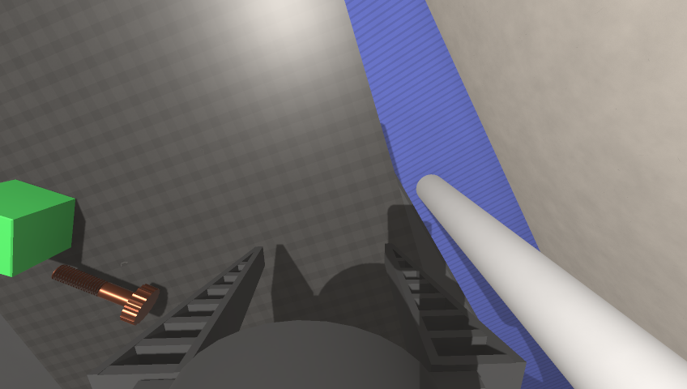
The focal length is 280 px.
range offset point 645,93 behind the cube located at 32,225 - 19.2cm
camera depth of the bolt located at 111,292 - 18.0cm
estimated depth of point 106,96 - 16.0cm
